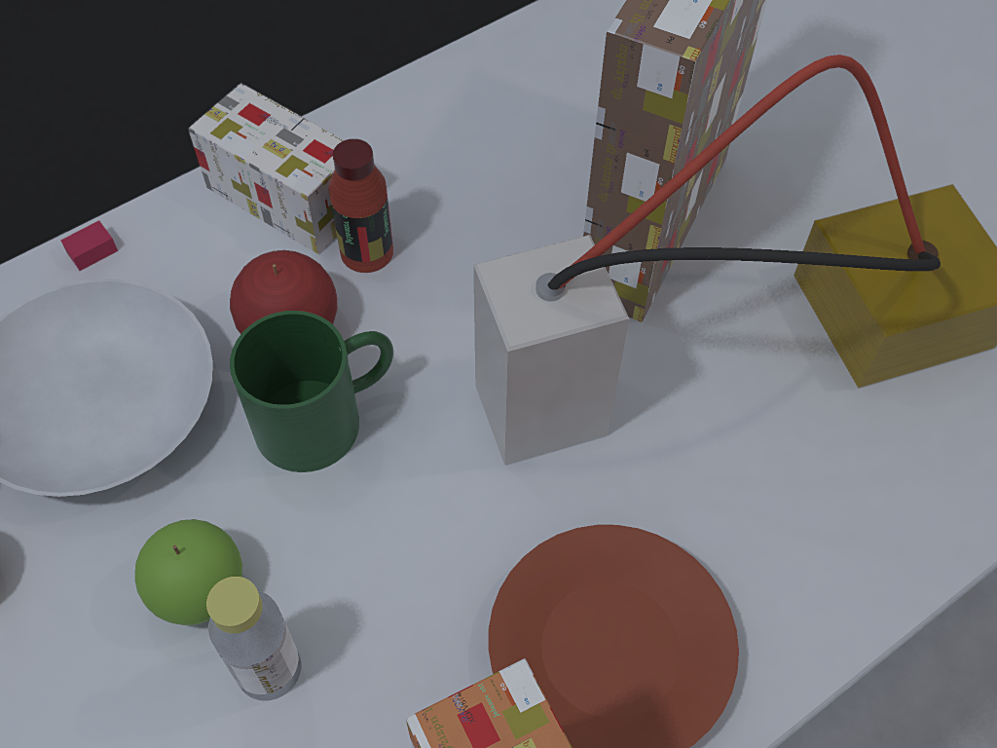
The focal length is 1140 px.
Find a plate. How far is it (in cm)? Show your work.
Location: (619, 637)
Edge pixels: (489, 636), (736, 636)
Size in pixels = 736 − 489 = 247 px
Real size ≈ 16.4 cm
Depth = focal length × real size ÷ size in pixels = 1140 × 16.4 ÷ 247 = 75.7 cm
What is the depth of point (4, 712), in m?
0.751
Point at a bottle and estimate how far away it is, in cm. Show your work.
Location: (360, 207)
Edge pixels: (332, 209), (387, 201)
Size in pixels = √((387 − 332)² + (209 − 201)²) = 56 px
Real size ≈ 4.2 cm
Depth = focal length × real size ÷ size in pixels = 1140 × 4.2 ÷ 56 = 85.5 cm
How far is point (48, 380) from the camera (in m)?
0.879
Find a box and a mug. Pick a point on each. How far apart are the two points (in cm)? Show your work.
Box: at (269, 164), depth ≈ 90.4 cm
Mug: at (297, 374), depth ≈ 87.1 cm
Offset across the image ≈ 16.9 cm
Depth offset = 90.4 − 87.1 = 3.3 cm
Distance = √(offset across the image² + depth offset²) = √(16.9² + 3.3²) = 17.2 cm
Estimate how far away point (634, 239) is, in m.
0.838
